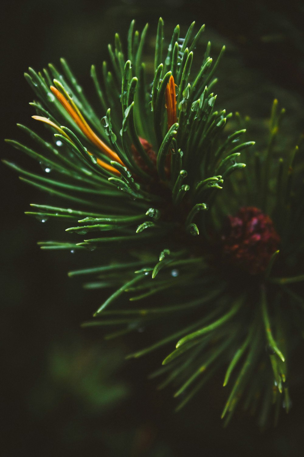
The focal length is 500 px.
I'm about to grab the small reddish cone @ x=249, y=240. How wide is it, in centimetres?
Best guess: 2.7 centimetres.
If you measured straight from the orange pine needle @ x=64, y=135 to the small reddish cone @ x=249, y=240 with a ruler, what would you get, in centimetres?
About 8.3 centimetres, straight-line.
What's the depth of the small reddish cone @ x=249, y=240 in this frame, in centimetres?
Looks like 20.0 centimetres.
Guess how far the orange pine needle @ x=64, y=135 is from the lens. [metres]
0.178 metres, roughly.
